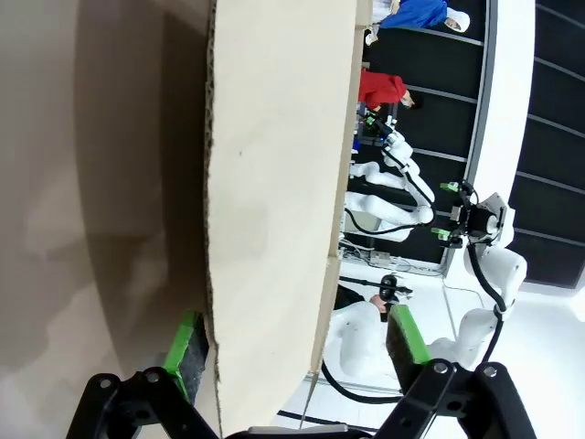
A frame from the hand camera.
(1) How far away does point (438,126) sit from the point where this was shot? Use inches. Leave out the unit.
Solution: 169.2
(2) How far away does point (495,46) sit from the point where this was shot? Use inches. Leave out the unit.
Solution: 134.4
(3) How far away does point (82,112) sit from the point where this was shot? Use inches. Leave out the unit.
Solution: 4.5
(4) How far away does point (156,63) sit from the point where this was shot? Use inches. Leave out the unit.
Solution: 6.0
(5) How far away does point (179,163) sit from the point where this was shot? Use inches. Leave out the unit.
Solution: 7.9
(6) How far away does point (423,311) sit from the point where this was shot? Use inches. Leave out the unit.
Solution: 171.2
